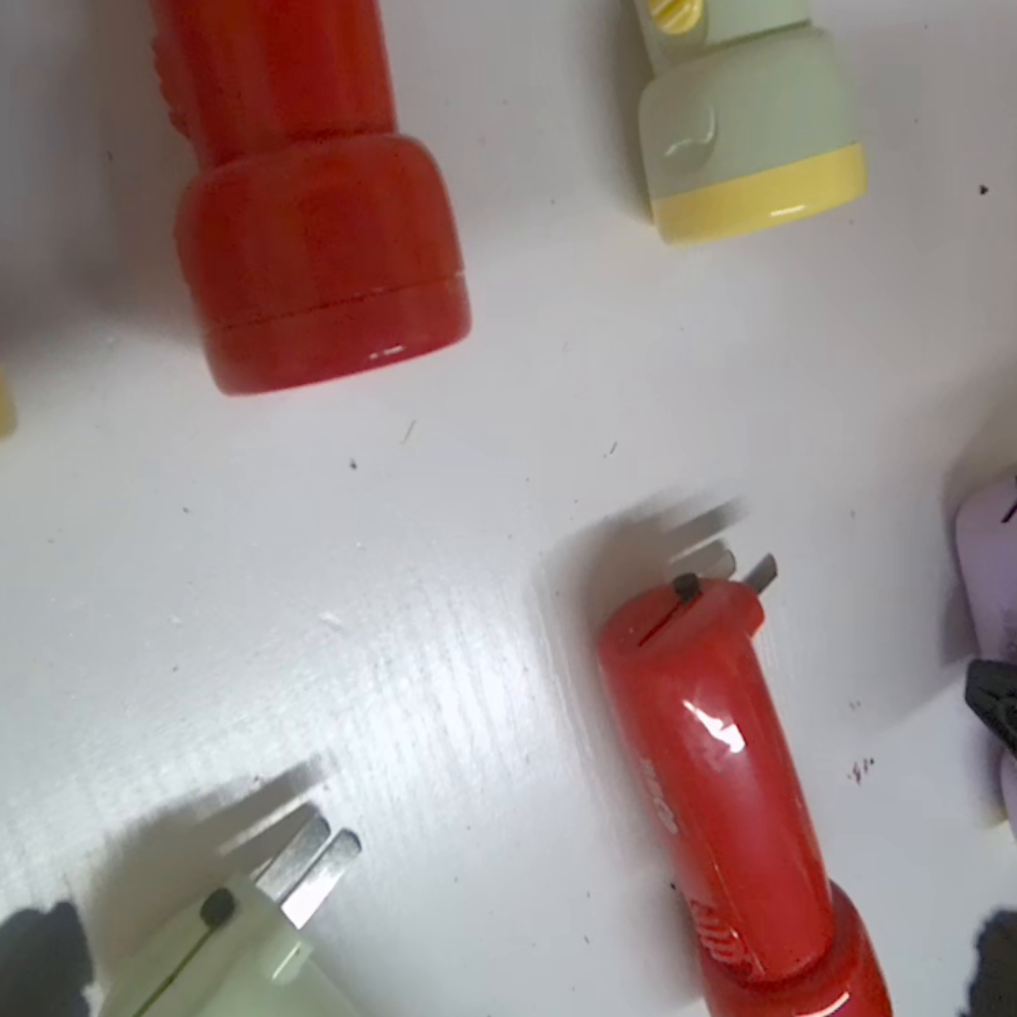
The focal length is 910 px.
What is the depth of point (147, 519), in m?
0.167
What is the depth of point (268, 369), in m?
0.144
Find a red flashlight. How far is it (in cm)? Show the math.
Pixel: (797, 993)
Opposite edges: (676, 866), (810, 822)
Size in pixels = sqrt((810 - 676)^2 + (866 - 822)^2) = 141 px
Actual size ≈ 3.3 cm
Depth = focal length * actual size / size in pixels = 910 * 3.3 / 141 = 21.3 cm
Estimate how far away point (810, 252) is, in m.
0.241
